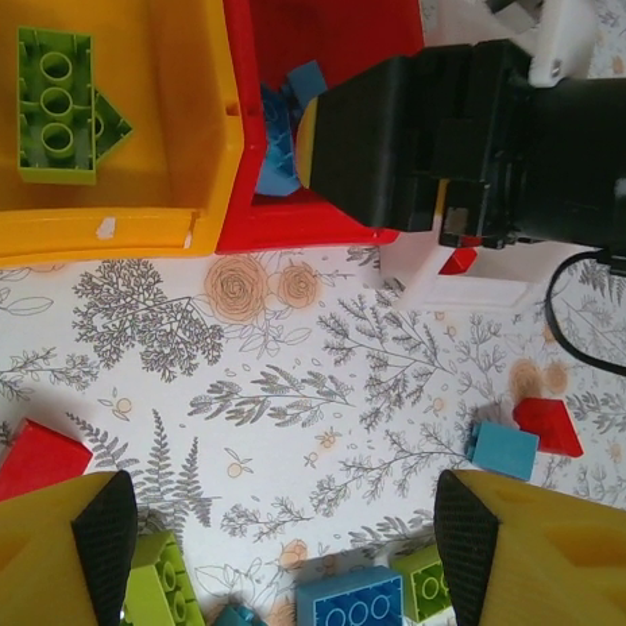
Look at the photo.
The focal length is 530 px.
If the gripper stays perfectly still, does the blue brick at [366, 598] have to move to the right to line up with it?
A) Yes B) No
B
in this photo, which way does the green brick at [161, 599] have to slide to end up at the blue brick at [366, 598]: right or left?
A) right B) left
A
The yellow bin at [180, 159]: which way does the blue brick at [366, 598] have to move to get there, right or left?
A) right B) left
B
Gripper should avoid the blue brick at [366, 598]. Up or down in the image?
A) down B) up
B
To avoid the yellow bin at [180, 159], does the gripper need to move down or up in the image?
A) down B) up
A
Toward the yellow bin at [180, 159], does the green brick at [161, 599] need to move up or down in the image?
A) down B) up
B
